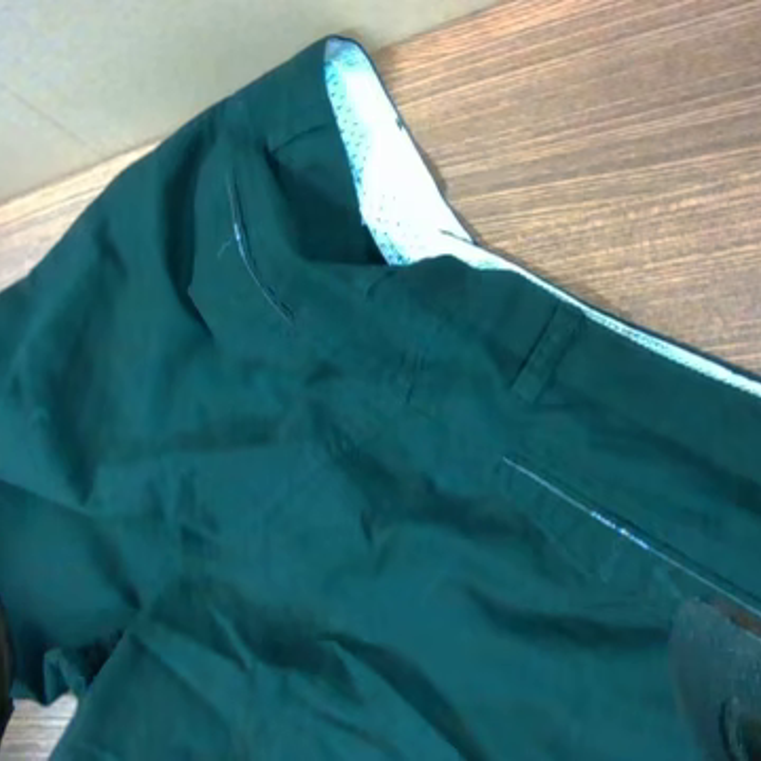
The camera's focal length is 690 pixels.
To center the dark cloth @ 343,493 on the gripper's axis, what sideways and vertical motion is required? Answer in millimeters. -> 9 mm to the left and 131 mm down.
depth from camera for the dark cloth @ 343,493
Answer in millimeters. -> 357 mm.
